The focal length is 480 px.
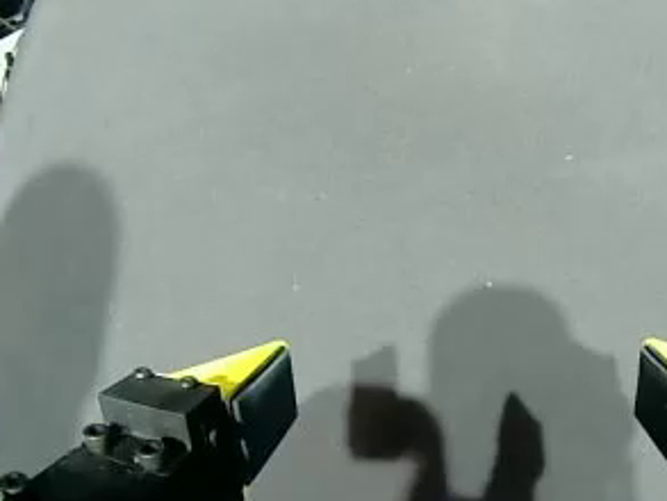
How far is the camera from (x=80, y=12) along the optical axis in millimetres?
355

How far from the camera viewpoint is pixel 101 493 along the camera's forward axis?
60 mm

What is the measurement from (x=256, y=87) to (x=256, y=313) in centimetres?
14.0

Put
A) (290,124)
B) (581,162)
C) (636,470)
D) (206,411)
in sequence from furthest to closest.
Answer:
(290,124) > (581,162) > (636,470) > (206,411)

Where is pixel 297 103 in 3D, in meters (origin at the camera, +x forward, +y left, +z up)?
(0.285, 0.024, 0.088)

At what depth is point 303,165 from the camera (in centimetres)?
27.1

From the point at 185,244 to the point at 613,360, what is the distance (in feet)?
0.78

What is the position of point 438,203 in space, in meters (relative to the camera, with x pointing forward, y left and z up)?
(0.251, -0.055, 0.025)

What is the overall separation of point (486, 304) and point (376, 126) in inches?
4.64

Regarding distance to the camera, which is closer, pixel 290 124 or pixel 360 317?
pixel 360 317

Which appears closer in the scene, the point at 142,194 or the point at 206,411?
the point at 206,411

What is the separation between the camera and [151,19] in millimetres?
333

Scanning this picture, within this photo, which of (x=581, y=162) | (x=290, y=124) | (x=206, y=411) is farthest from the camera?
(x=290, y=124)

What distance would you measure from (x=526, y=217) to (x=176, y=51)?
26.3cm

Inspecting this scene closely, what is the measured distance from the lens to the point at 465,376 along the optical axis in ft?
0.73

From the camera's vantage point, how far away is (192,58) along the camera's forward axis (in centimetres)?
31.1

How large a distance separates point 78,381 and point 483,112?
0.29m

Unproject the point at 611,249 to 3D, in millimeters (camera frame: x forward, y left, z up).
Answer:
(225, -146, -3)

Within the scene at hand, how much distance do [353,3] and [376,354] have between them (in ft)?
0.75

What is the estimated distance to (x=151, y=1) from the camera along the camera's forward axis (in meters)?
0.34

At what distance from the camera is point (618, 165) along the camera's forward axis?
0.778ft

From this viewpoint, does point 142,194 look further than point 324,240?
Yes

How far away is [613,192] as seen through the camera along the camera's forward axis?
23.3 centimetres
